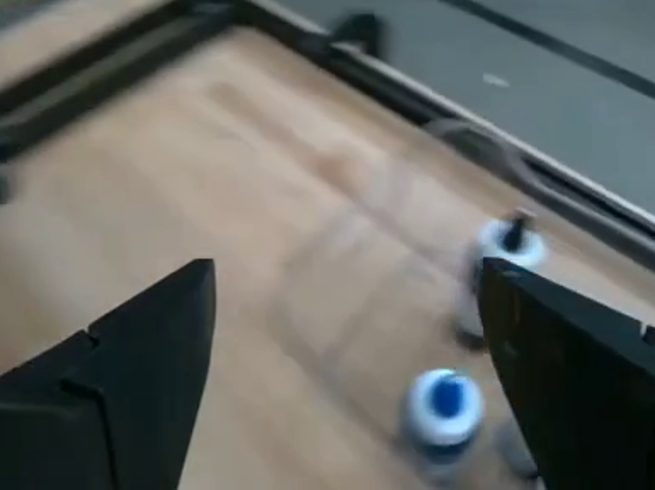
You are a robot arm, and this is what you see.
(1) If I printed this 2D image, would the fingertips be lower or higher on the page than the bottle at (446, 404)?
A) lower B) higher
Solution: B
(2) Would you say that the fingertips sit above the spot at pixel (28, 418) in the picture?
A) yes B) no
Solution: A
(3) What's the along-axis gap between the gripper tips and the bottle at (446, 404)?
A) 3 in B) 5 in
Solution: B
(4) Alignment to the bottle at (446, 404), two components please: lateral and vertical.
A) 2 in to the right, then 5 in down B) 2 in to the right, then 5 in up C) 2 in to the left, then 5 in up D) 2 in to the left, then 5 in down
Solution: A
